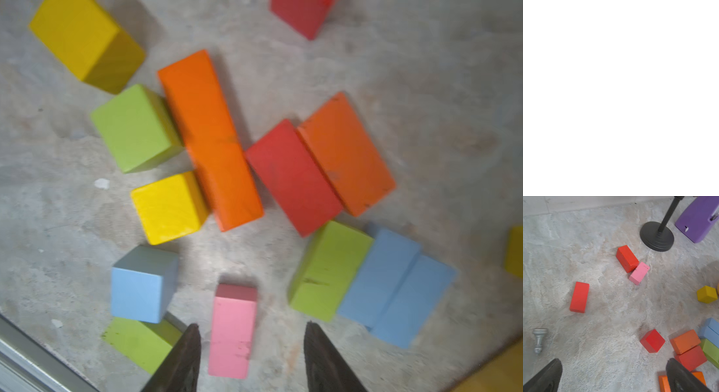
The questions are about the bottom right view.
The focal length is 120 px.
[request] How far in front of the tool tip does the silver chess pawn seen at (x=539, y=339) sit along the approach axis, ignoring sideways offset? Use a full sentence.
[reply] In the pointing direction, the distance still to close between the jaws and the silver chess pawn seen at (x=539, y=339) is 8.2 cm.
[request] How far apart sideways are the gripper tips and the silver chess pawn seen at (x=539, y=339), and in what direction? Use a full sentence.
[reply] The lateral move that lines the hand up with the silver chess pawn seen at (x=539, y=339) is 12.7 cm to the left.
